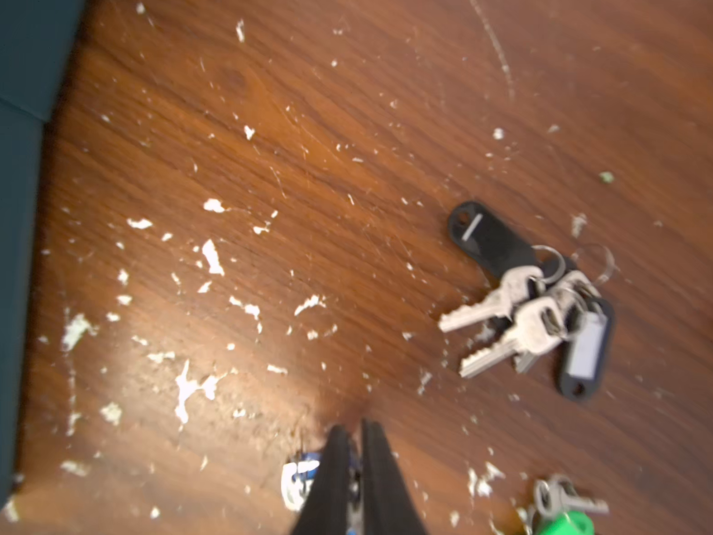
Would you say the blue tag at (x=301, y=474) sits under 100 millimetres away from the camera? no
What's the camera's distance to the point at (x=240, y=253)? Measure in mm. 143
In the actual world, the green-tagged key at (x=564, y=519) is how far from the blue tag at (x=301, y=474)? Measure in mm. 130
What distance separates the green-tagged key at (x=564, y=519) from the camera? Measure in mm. 155
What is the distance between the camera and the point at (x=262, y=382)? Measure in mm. 142
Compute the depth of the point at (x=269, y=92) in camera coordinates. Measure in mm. 148
